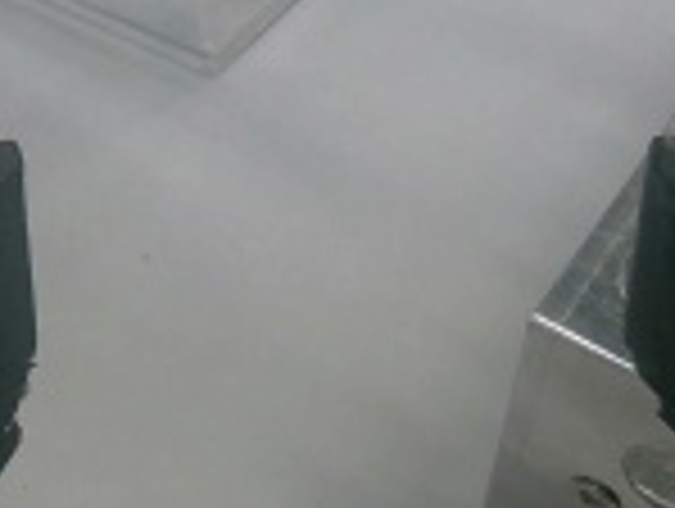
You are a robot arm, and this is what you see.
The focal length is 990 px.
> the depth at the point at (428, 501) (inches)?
Somewhere near 7.9 in.
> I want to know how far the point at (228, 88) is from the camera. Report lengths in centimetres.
That's 27.7 cm.
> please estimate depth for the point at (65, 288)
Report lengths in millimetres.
It's roughly 234 mm from the lens.
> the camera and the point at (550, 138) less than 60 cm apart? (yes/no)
Yes
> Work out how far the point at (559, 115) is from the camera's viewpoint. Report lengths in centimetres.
It's 26.7 cm away.
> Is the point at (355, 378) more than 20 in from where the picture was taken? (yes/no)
No
